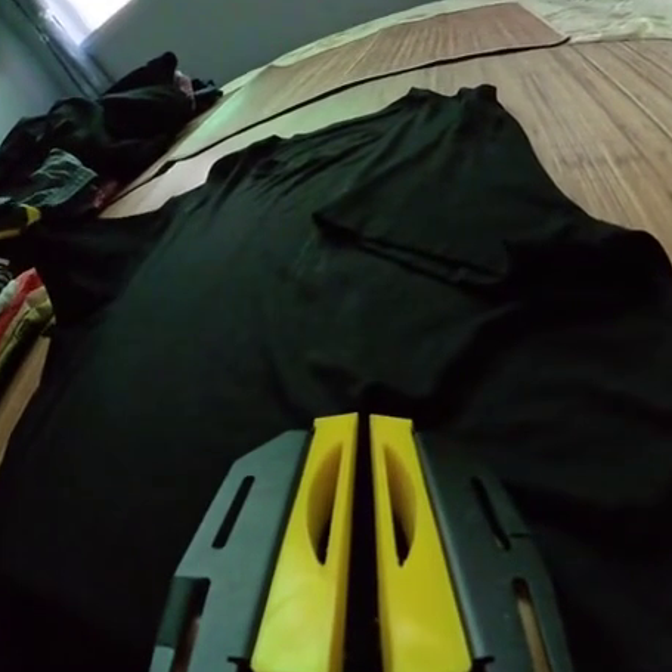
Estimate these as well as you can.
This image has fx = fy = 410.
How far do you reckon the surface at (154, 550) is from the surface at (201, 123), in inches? ~45 inches
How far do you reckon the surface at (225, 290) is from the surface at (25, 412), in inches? ~12 inches
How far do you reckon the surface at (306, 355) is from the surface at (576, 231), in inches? ~7 inches
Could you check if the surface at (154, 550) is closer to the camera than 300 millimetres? Yes
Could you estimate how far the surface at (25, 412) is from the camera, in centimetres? ~40 centimetres
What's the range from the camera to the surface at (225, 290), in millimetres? ~340 millimetres
